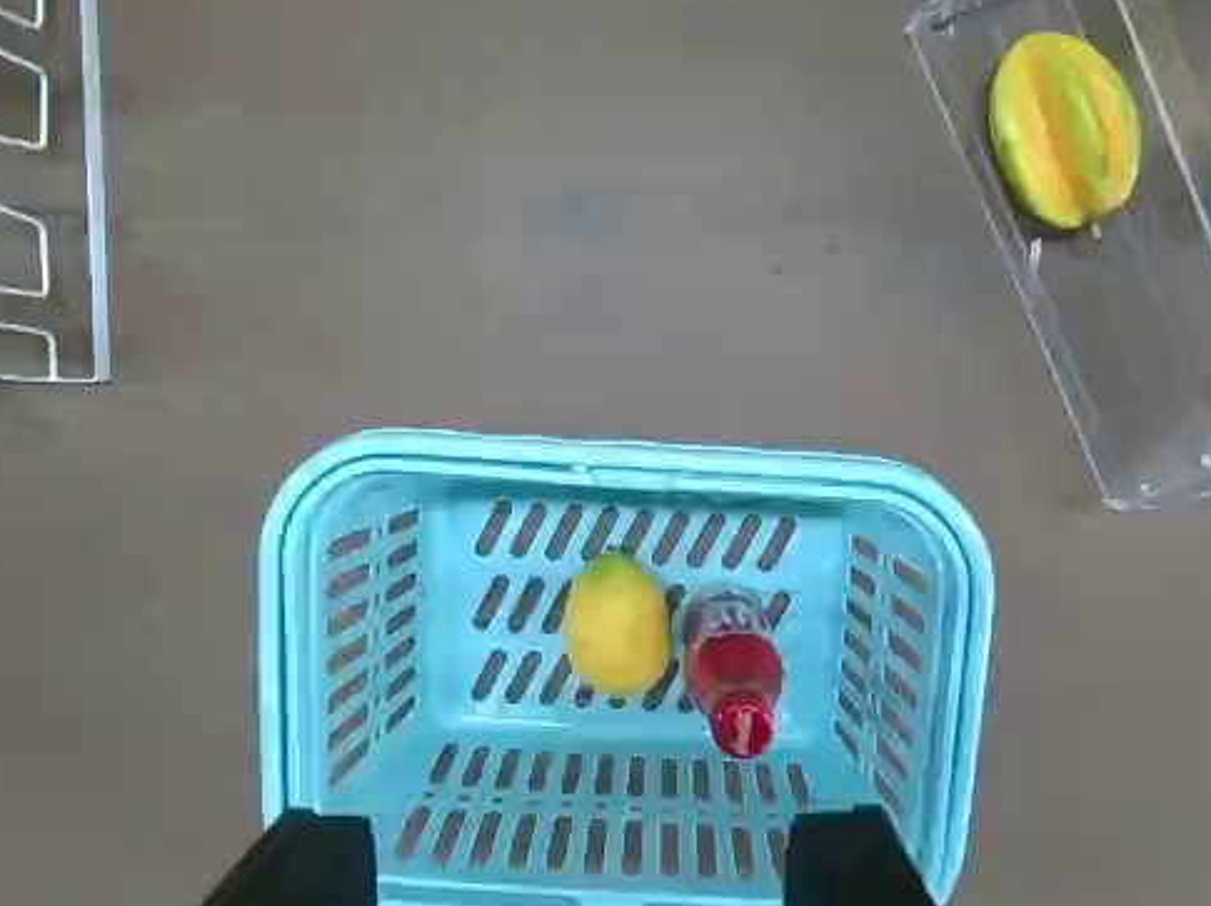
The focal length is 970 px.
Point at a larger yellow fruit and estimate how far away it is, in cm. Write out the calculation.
Pixel: (1064, 133)
Edge pixels: (1063, 33), (1063, 230)
Size in the image = 230 - 33 = 197 px
Actual size: about 10.1 cm
Depth = focal length * actual size / size in the image = 970 * 10.1 / 197 = 49.7 cm
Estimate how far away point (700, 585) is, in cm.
60.2
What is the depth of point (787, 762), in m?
0.60
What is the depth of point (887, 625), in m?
0.51
